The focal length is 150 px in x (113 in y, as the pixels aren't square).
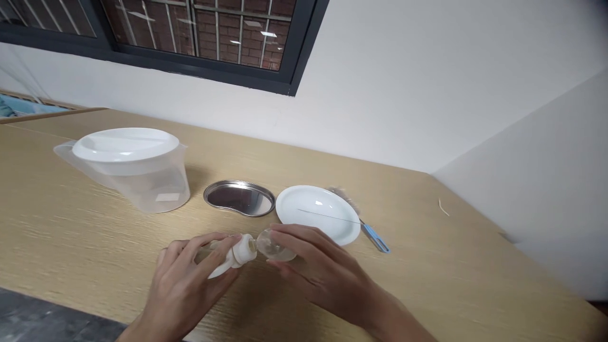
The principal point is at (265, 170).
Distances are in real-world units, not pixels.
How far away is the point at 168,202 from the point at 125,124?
32.11 inches

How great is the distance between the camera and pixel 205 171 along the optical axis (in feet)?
1.67

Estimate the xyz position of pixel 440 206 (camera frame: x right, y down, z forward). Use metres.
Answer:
(0.641, 0.174, 0.539)

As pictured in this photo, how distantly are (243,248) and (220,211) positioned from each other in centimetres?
18.2

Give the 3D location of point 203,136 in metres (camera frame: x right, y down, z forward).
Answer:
(-0.279, -0.199, 0.651)

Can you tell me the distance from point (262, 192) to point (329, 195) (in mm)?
183

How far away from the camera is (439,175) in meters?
0.78

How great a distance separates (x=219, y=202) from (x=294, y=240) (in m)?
0.51

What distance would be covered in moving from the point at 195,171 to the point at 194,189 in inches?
4.31

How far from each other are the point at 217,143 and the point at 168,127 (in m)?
0.29

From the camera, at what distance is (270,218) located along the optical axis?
0.37m

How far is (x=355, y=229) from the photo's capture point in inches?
12.64

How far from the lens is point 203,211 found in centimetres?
36.3

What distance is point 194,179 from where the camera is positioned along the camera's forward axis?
0.47 metres

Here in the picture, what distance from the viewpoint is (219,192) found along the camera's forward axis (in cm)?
59.7

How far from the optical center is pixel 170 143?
0.25m

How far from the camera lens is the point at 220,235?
0.742ft

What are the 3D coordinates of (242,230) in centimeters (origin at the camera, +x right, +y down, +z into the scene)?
(-5.3, 17.6, 32.6)
